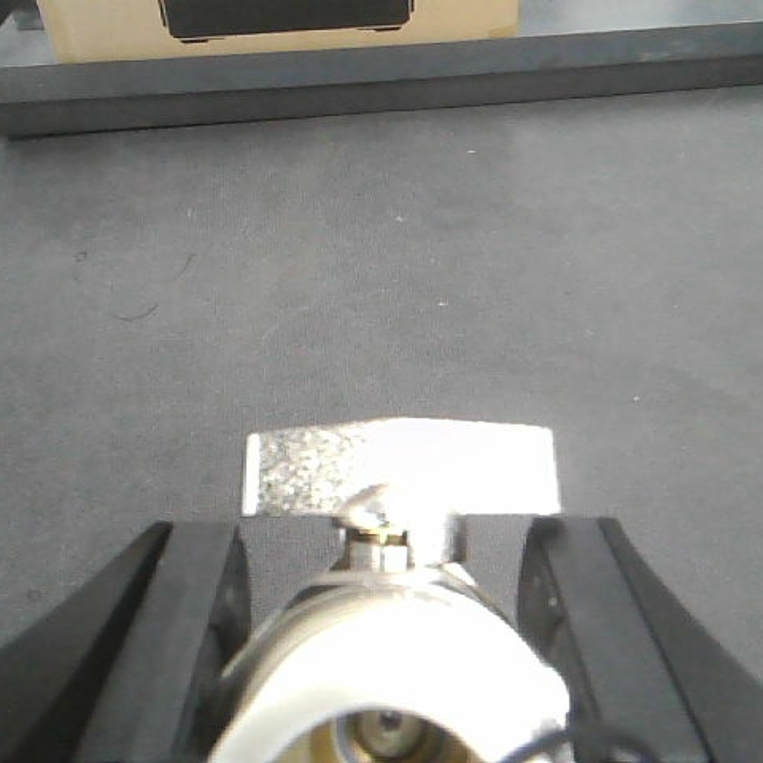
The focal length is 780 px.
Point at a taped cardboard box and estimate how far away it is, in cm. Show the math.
Position in the image: (91, 30)
Endpoints: (48, 30), (515, 30)
Apparent size = 515 − 48 = 467 px
Actual size ≈ 45.5 cm
Depth = focal length × actual size ÷ apparent size = 780 × 45.5 ÷ 467 = 76.0 cm
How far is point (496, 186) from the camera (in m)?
0.772
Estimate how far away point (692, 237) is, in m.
0.722
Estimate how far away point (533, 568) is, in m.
0.106
